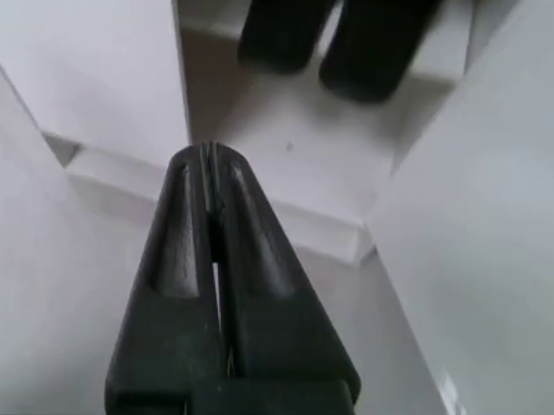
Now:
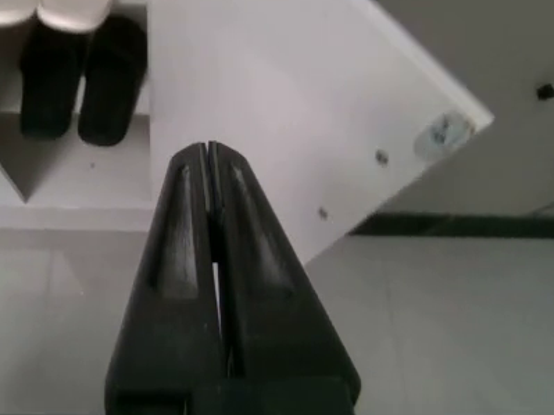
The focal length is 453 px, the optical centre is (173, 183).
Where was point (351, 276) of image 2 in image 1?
out of view
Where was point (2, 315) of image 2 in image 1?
[124, 292]
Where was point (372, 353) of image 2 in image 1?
out of view
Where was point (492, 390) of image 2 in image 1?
out of view
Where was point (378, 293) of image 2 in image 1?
out of view
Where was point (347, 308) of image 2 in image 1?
out of view
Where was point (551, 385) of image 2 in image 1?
out of view
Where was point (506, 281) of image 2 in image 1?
out of view
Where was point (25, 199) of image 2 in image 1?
hidden
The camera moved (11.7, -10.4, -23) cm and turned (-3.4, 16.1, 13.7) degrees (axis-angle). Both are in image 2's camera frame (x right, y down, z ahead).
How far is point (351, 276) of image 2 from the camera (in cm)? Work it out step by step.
Same point in image 1: out of view, so can't triangulate
Depth by eye ≈ 108.9 cm
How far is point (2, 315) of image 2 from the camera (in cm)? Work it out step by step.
Same point in image 1: (124, 292)
Lens distortion: small
With the camera's turn undone = (124, 292) rotated by (3.4, -16.1, -13.7) degrees = (17, 295)
Disparity in y = 295 − 315 = -20 px
Pixels from centre = 295 − 183 = 112 px
Depth = (focal length × move down − pixels from centre × move ahead) ÷ disparity = (453 × (-10.4) − 112 × (-23)) ÷ (-20) = (-4711.2 − (-2576)) ÷ (-20) = -2135.2 ÷ (-20) = 106.8 cm
